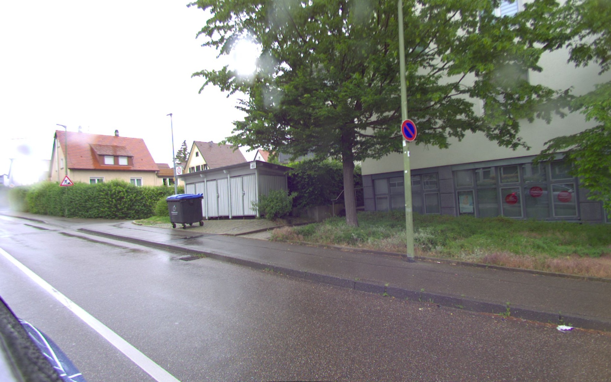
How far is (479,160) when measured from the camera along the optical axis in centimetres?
1074

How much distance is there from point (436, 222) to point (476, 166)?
298 centimetres

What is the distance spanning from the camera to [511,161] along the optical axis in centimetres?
1018

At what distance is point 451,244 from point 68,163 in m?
43.5

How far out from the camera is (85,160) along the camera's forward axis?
128 ft

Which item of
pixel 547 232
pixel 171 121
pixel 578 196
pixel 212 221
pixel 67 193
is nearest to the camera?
pixel 547 232

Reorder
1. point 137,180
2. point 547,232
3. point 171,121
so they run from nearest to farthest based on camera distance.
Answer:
point 547,232, point 171,121, point 137,180

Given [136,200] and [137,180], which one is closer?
[136,200]

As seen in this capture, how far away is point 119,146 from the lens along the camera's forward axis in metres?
44.3

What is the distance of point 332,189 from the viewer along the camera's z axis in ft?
47.2

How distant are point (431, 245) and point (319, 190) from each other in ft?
23.2

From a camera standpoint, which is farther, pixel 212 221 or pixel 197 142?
pixel 197 142

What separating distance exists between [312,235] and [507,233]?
4.67m

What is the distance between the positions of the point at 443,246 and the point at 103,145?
1858 inches

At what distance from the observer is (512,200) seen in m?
10.3

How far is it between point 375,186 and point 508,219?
5178 mm

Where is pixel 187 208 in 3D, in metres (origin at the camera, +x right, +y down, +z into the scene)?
(-4.35, 0.71, 12.24)

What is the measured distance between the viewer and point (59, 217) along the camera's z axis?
22.8 metres

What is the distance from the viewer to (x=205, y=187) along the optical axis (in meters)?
14.8

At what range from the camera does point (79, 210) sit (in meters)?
20.9

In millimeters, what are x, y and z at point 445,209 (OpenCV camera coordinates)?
(5231, 694, 11485)

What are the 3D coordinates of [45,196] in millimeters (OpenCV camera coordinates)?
(-19704, 490, 24476)

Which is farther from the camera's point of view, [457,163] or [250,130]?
[457,163]
